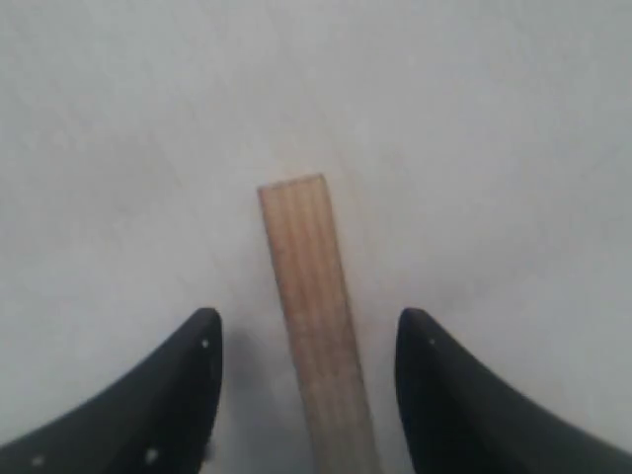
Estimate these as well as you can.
Query: Where is the light-brown wooden stick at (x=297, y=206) relative to my fingertips, in my own frame, in inches? A rough figure will do. Say it as you would aloud.
Result: Left: zero inches / up: one inch / forward: one inch
